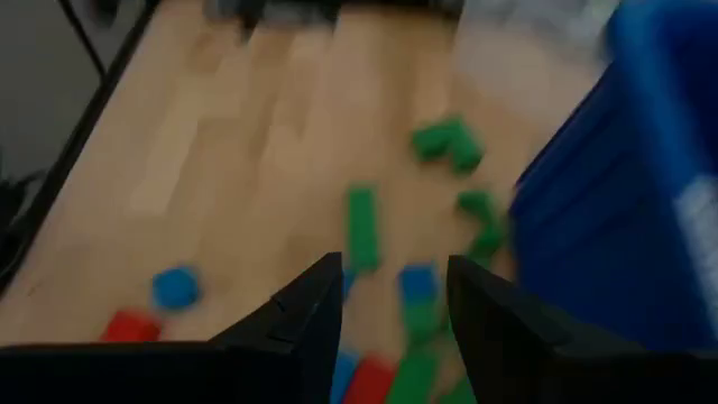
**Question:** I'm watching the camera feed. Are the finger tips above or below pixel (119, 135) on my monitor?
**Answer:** below

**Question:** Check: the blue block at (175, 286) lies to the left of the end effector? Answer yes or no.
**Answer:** yes

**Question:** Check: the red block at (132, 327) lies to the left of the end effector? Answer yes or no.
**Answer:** yes

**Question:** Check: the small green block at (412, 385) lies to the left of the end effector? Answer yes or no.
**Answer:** no

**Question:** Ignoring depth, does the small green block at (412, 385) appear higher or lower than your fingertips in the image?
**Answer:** lower

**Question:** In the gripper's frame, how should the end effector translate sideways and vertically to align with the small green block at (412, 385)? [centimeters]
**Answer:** 3.1 cm right and 19.3 cm down

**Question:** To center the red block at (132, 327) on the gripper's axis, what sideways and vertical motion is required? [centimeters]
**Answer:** 20.0 cm left and 14.5 cm down

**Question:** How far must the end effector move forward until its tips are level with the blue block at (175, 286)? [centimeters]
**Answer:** 17.3 cm

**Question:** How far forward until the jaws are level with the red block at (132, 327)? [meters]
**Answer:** 0.147 m

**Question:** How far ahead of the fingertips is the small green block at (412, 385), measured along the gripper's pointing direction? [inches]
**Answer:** 5.3 in

